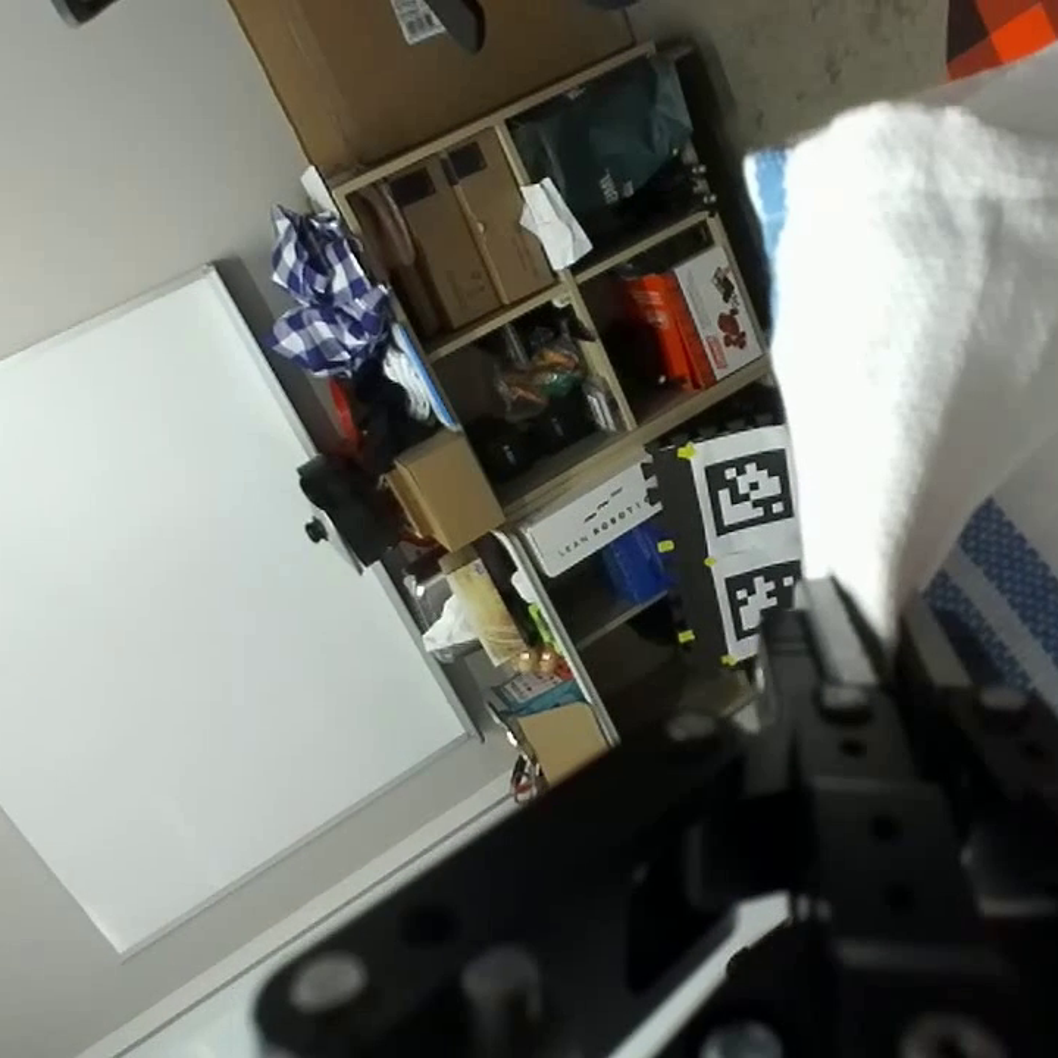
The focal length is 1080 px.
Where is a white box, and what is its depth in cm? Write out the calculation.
Pixel: (704, 274)
Endpoints: (696, 256), (741, 366)
Apparent size = sqrt((741 - 696)^2 + (366 - 256)^2) = 119 px
Physical size ≈ 24.9 cm
Depth = focal length * physical size / apparent size = 1080 * 24.9 / 119 = 226.0 cm
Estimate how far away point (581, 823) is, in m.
0.10
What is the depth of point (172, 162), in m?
1.81
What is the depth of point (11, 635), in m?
1.87
